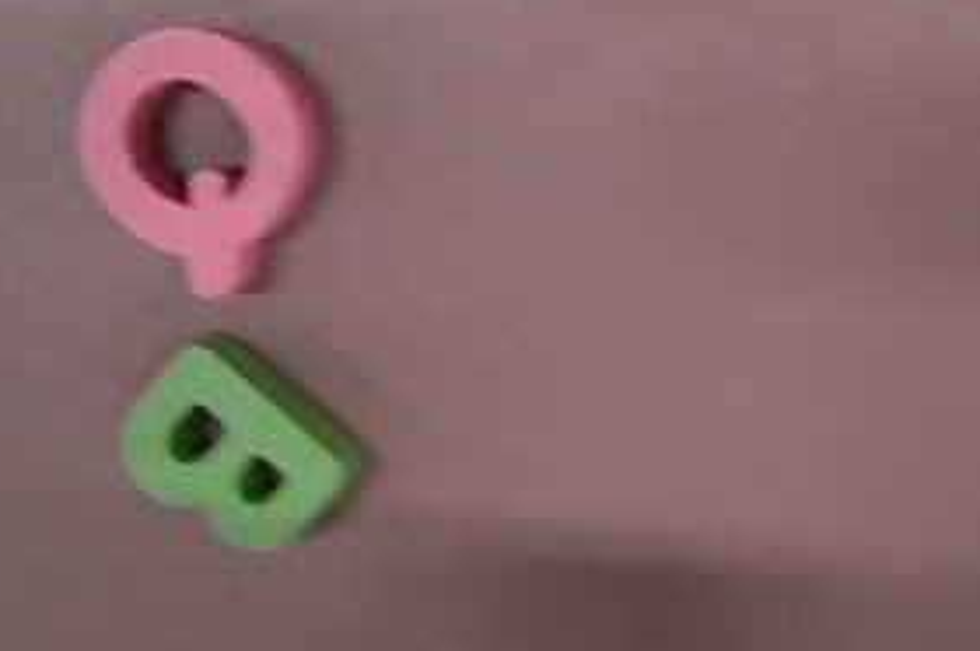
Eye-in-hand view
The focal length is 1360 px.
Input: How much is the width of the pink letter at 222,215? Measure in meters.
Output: 0.034 meters.
